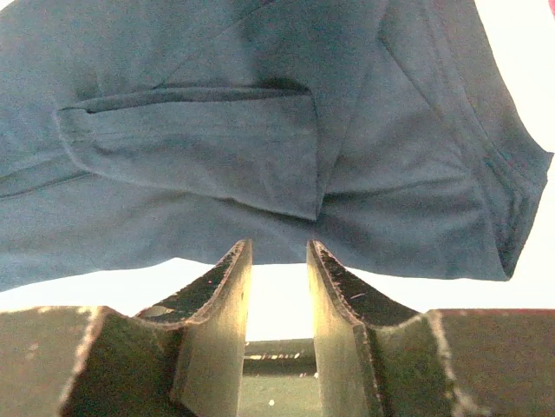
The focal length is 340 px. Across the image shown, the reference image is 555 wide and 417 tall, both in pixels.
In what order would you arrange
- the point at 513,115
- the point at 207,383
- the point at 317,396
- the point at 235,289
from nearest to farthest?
1. the point at 207,383
2. the point at 235,289
3. the point at 513,115
4. the point at 317,396

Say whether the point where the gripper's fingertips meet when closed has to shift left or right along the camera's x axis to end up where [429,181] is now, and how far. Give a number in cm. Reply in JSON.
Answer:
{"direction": "right", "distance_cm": 8.5}

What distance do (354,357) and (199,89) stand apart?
197 mm

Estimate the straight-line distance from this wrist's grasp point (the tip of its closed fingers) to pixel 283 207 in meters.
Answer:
0.073

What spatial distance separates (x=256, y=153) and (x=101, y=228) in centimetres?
16.1

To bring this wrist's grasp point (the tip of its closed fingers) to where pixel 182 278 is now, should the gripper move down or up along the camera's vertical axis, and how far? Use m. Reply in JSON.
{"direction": "down", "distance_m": 0.048}

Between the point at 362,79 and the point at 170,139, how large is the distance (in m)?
0.130

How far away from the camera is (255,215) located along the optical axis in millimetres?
231

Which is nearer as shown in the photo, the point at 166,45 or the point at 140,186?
the point at 166,45

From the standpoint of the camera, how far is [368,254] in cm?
20.8

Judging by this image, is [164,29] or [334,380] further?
[164,29]

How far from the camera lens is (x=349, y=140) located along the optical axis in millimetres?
204

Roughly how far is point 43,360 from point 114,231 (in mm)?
277

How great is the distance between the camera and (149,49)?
0.221m

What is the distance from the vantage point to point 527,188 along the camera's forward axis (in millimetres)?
180

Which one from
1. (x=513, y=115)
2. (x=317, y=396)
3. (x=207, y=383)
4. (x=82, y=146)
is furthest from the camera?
(x=317, y=396)

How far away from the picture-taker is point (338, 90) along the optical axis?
0.192 metres

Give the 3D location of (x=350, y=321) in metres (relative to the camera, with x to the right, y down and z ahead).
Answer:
(0.014, 0.022, 0.064)

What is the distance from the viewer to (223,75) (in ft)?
0.686

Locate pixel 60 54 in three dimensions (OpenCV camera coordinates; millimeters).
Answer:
(-160, -109, 249)

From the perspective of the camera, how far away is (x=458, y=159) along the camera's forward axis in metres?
0.180

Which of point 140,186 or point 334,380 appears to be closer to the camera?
point 334,380

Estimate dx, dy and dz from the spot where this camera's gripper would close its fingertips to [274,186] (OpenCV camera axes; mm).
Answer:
(-2, -28, 71)

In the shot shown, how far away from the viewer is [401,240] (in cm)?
20.0

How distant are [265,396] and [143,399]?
30.2cm

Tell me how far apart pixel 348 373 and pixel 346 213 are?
15.2cm

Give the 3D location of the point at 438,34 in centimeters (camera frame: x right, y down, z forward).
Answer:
(8.1, -8.5, 17.2)
